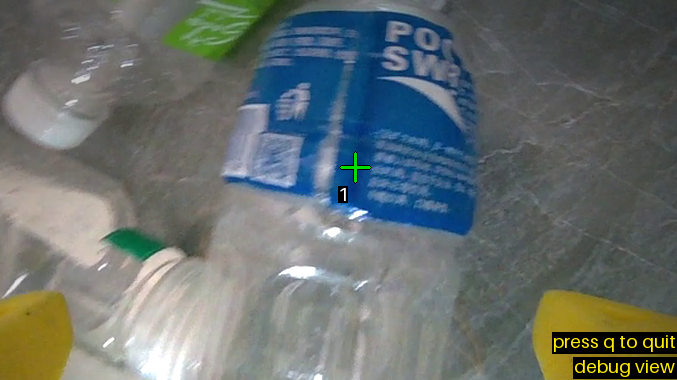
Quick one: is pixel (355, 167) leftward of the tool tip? no
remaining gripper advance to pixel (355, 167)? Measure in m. 0.019 m
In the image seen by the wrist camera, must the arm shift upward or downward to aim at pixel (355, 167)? up
